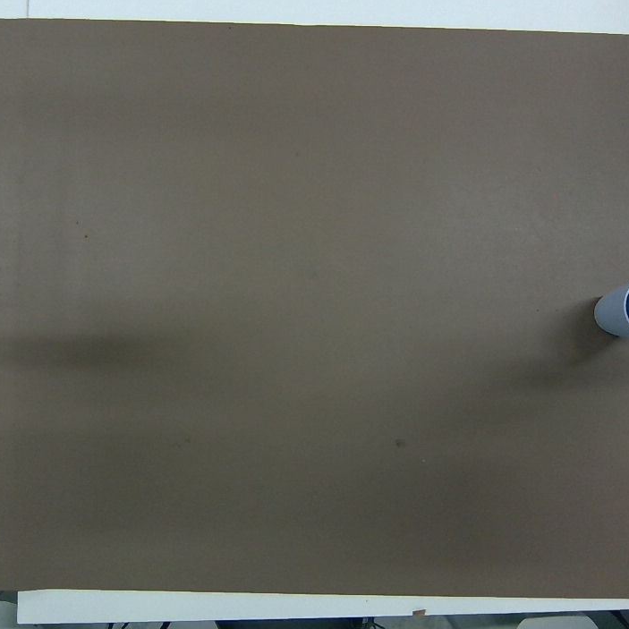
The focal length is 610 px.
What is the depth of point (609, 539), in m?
0.825
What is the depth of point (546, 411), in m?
0.842
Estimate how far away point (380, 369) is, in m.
0.844
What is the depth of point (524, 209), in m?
0.870
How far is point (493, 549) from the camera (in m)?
0.823
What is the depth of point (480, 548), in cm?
82.4
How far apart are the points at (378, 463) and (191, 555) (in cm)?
28.0
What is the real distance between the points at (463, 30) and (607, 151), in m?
0.272
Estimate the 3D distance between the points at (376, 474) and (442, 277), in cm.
28.8
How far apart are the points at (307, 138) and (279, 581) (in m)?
0.615
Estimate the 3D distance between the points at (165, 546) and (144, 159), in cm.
53.7
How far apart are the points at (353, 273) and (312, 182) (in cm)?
14.4
